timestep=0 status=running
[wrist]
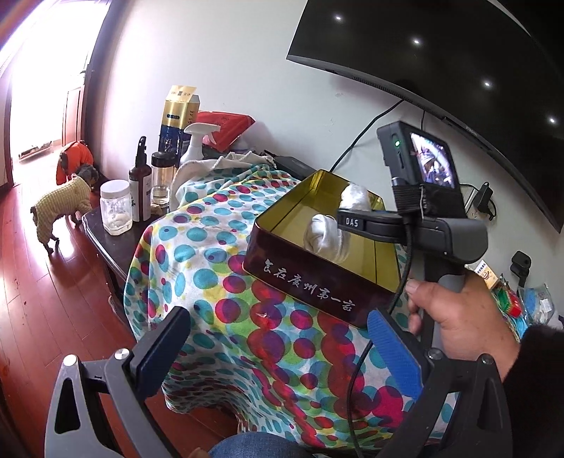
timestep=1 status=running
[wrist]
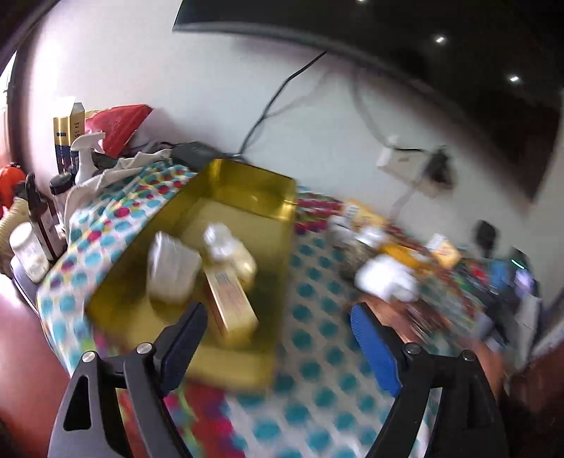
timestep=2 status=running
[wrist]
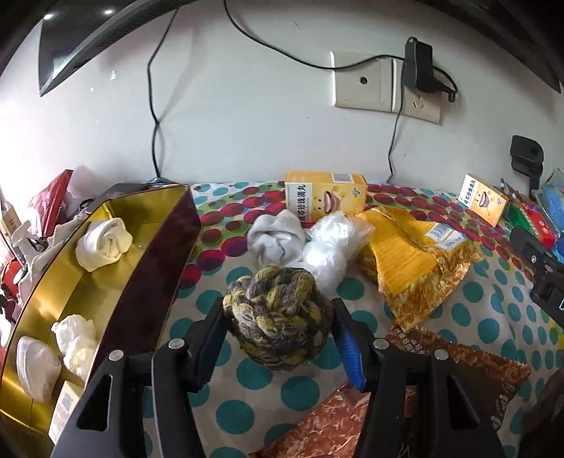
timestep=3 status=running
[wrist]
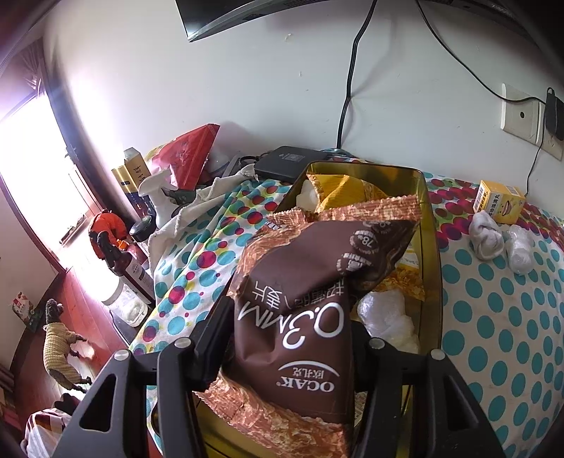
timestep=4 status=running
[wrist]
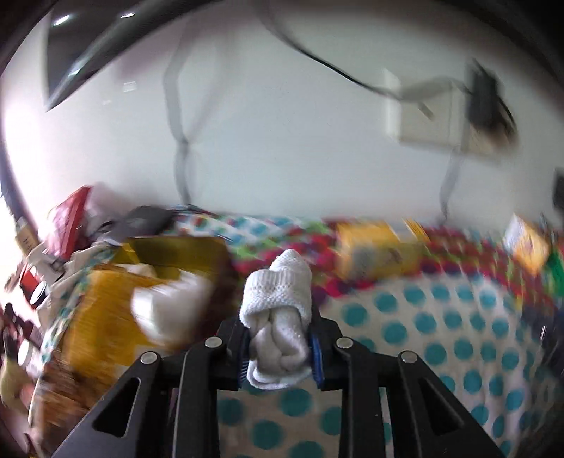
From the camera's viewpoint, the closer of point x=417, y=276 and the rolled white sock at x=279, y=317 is the rolled white sock at x=279, y=317.
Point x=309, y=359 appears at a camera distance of 8.4 centimetres.
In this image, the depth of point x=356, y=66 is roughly 16.5 centimetres.
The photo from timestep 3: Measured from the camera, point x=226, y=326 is 8.8 centimetres away.
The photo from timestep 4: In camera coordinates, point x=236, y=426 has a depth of 11.5 centimetres.
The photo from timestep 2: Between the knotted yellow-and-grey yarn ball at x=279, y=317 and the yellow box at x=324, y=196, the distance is 15.9 centimetres.
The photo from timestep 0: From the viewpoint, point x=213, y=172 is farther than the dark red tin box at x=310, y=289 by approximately 22.4 centimetres.
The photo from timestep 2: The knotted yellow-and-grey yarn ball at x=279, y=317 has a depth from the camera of 8.6 centimetres.
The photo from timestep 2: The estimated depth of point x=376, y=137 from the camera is 26.6 centimetres.
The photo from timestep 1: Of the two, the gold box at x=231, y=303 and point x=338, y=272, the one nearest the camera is the gold box at x=231, y=303.
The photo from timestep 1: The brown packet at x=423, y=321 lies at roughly 20.4 centimetres from the camera.
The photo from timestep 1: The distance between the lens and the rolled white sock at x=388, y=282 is 23.1 centimetres.
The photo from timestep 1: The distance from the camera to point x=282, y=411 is 15.0 centimetres.
